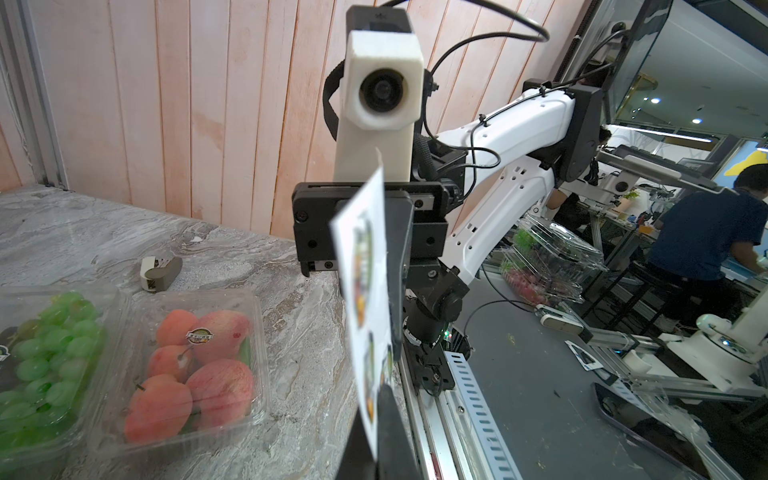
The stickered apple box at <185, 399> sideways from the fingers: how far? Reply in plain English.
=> The arm's lateral step to align the jaws with the stickered apple box at <185, 399> is 172 millimeters left.
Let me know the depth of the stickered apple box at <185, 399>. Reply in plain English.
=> The distance between the lens and the stickered apple box at <185, 399> is 241 millimeters.
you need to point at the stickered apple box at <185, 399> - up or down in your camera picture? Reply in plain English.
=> To point straight at the stickered apple box at <185, 399>, the robot's hand shifts in its camera picture down.
